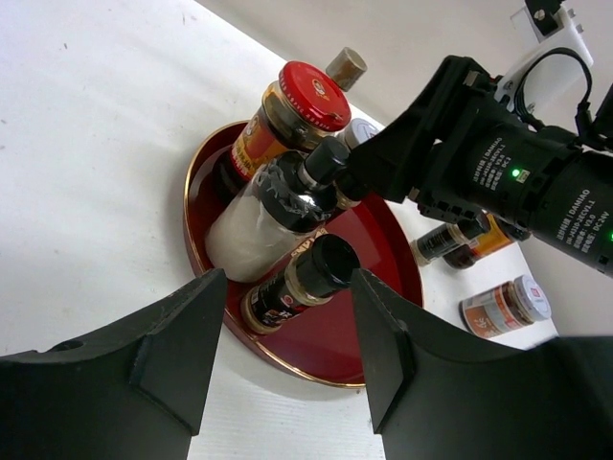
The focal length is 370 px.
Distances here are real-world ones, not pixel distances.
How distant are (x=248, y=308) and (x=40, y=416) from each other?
249 mm

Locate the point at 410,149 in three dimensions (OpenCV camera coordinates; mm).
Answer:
(73, -57, 246)

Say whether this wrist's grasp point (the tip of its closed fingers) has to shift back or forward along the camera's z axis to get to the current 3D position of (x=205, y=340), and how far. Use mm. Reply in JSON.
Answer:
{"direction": "back", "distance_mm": 28}

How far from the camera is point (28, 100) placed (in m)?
0.290

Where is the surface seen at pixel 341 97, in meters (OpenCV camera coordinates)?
(0.034, -0.112, 0.303)

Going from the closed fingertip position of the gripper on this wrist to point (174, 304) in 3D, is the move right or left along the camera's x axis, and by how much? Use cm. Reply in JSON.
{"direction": "left", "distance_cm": 3.0}

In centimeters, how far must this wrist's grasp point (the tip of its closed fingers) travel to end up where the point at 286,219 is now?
10.6

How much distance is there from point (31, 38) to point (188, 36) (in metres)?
0.185

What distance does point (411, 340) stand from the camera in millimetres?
76

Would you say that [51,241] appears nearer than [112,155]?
Yes

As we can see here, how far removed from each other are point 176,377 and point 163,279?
203mm

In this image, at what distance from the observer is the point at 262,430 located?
0.894 feet

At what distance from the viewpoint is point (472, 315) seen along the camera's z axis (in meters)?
0.511

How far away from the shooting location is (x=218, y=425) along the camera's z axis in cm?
25.6

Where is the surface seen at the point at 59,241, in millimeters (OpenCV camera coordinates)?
(-164, 5, 253)

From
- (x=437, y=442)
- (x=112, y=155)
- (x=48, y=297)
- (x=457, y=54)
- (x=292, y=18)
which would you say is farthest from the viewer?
(x=457, y=54)

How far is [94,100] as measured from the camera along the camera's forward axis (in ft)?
1.075

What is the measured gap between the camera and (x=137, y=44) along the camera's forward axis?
1.307 feet

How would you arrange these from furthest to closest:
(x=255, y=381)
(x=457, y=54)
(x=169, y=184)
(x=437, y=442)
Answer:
(x=457, y=54) → (x=169, y=184) → (x=255, y=381) → (x=437, y=442)

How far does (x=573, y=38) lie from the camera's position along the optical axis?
0.737 feet

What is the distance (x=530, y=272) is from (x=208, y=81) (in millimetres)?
738

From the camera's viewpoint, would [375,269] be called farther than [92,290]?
Yes

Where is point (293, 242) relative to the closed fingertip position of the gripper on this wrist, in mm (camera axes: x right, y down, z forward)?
(1, -11, 123)

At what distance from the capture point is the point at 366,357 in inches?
4.63

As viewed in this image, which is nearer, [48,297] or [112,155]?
[48,297]

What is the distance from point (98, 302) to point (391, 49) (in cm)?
58.5

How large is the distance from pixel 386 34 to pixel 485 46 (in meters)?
0.168
